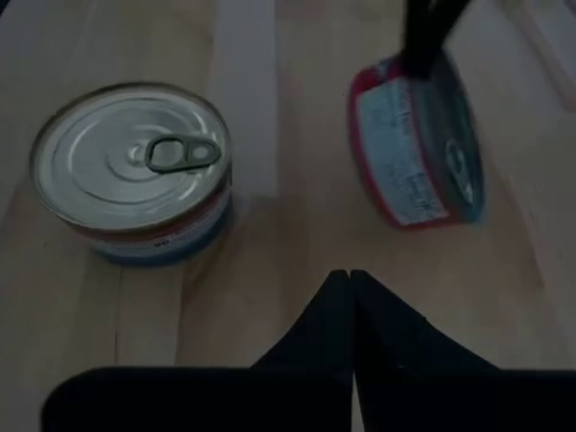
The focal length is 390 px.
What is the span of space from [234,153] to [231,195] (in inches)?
1.19

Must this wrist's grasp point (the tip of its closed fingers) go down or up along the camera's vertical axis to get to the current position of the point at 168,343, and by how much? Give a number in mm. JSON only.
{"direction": "down", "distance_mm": 37}

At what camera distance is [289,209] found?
0.700ft

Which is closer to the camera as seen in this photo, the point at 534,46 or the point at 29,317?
the point at 29,317

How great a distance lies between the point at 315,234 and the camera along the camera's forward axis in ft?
0.675

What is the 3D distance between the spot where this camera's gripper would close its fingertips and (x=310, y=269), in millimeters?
87

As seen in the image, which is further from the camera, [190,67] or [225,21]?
[225,21]

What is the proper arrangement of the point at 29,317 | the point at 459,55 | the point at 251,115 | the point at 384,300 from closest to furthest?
the point at 384,300 → the point at 29,317 → the point at 251,115 → the point at 459,55

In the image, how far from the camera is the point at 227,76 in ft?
0.883

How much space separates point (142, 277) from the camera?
0.616 feet

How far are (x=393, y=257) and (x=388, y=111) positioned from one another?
8.2cm

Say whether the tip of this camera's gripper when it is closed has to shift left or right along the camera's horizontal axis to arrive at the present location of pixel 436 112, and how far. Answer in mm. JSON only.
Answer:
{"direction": "right", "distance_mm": 42}

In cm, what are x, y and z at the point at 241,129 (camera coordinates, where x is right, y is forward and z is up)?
(-2.8, 24.3, 5.4)

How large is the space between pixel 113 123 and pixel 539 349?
0.227 m

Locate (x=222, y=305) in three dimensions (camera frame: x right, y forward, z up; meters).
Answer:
(-0.030, 0.183, -0.041)

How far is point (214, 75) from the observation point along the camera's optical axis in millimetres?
269

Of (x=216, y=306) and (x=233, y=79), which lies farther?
(x=233, y=79)

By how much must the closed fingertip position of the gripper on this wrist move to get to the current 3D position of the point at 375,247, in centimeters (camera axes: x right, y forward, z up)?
(2.9, 9.5, 0.2)

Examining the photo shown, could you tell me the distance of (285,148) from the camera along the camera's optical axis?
23.7 cm

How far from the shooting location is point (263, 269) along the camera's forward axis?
0.635 ft

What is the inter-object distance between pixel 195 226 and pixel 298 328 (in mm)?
112

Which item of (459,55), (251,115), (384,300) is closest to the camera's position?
(384,300)

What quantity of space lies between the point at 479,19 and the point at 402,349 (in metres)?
0.361

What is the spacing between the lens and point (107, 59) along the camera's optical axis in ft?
0.890

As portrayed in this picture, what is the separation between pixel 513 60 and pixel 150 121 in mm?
281

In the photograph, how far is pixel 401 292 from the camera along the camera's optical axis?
19.1 cm

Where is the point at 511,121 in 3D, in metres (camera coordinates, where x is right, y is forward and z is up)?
(0.156, 0.262, 0.065)
